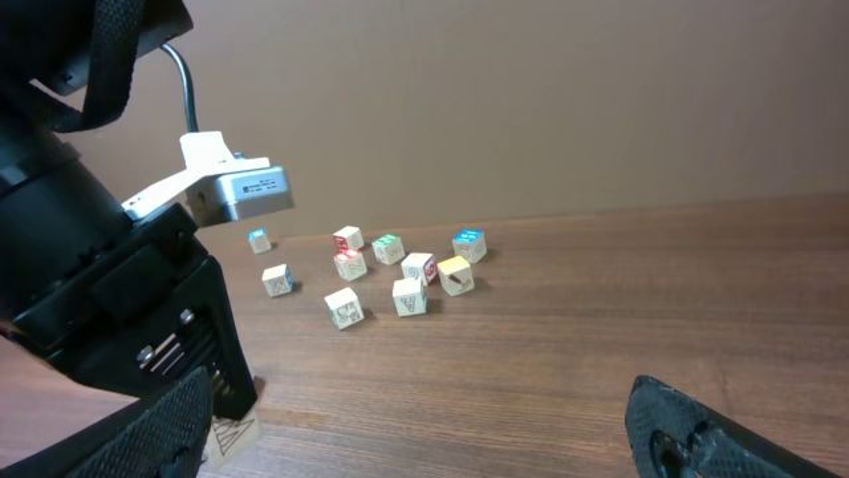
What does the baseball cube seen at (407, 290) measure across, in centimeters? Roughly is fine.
3
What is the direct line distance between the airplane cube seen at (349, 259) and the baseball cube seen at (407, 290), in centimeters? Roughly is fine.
13
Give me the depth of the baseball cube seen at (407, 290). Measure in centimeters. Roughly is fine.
45
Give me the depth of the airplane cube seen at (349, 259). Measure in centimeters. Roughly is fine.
56
